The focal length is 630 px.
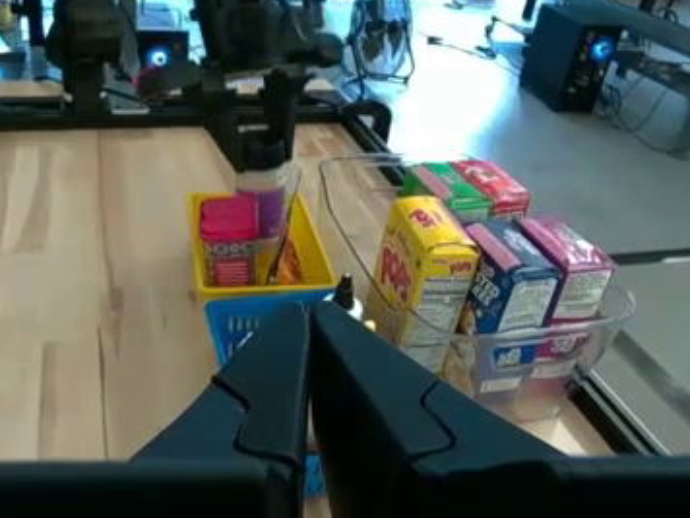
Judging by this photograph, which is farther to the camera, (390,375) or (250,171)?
(250,171)

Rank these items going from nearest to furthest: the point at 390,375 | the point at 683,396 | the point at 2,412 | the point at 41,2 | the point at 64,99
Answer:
1. the point at 390,375
2. the point at 2,412
3. the point at 64,99
4. the point at 41,2
5. the point at 683,396

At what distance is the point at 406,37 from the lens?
3374mm

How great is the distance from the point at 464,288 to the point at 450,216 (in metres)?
0.06

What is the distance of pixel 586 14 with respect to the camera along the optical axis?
3229 mm

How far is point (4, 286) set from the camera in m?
0.53

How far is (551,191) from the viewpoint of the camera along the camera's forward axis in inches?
107.16

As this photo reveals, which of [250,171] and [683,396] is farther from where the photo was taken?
[683,396]

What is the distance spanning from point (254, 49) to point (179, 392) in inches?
10.61

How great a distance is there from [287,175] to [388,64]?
3023mm

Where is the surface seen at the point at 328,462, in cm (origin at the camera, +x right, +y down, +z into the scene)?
(-0.3, 3.0, 9.4)

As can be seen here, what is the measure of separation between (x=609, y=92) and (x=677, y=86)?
1.069ft

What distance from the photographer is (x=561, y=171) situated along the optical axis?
2.88 meters

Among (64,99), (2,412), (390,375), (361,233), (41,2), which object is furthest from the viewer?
(41,2)

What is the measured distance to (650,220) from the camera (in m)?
2.64

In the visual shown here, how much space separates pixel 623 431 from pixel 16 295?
0.49 metres

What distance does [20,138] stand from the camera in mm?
749

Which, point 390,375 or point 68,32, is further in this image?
point 68,32

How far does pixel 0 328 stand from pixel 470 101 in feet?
10.62

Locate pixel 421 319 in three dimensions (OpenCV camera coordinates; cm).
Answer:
(5.4, 4.3, 47.9)

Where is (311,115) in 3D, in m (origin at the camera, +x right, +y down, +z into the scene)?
(-0.051, -0.208, 0.909)

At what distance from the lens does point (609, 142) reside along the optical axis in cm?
324.0

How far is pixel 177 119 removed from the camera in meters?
0.84
